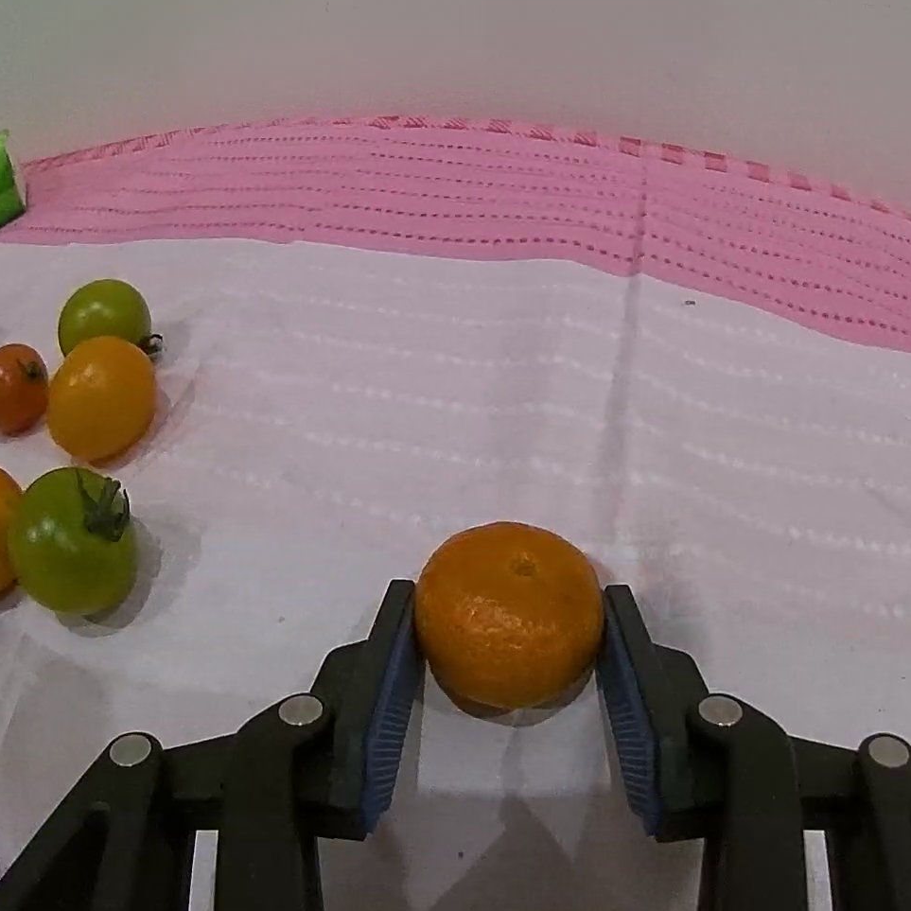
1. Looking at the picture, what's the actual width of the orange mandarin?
3.5 centimeters
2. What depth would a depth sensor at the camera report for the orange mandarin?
9.9 centimeters
